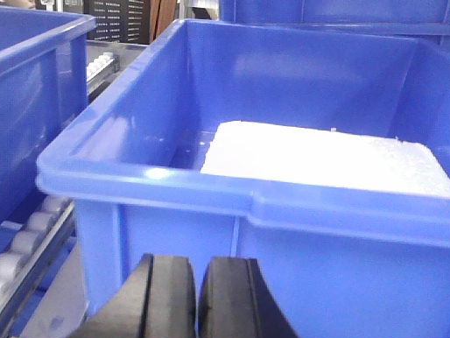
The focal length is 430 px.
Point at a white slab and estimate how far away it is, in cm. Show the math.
Pixel: (327, 158)
Opposite edges: (209, 145), (443, 169)
Size in the image = √((443 - 209)² + (169 - 145)²) = 235 px
Actual size ≈ 23.5 cm
Distance = focal length × actual size / size in the image = 430 × 23.5 / 235 = 43.0 cm
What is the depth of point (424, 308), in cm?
24.5
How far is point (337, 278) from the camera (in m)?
0.239
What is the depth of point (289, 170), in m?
0.431
